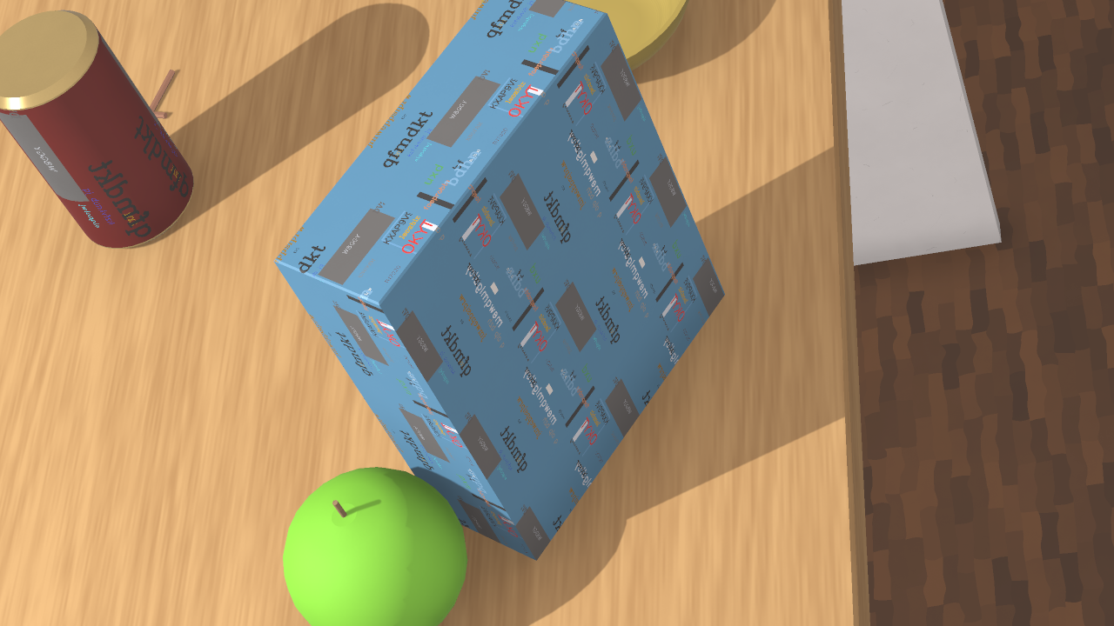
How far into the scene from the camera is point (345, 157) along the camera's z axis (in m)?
1.217

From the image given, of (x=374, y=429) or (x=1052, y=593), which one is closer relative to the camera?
(x=374, y=429)

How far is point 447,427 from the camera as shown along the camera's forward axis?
949 millimetres

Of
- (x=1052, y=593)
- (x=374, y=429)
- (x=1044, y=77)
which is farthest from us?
(x=1044, y=77)

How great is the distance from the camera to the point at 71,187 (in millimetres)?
1184

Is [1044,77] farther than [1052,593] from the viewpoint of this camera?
Yes

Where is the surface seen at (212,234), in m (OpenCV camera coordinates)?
(-0.181, -0.041, 1.213)

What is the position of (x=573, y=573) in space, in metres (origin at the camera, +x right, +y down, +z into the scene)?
(0.007, 0.115, 1.017)

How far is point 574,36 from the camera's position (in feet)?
3.061

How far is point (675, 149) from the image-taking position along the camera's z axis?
1148mm

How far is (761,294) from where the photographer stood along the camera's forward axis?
1.078m

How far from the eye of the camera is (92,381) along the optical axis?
1.177 meters

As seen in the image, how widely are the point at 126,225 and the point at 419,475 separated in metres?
0.271

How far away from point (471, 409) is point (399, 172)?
105 mm

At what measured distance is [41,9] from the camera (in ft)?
4.499

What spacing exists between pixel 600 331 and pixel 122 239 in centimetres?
32.7

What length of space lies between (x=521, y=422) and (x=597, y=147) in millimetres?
122
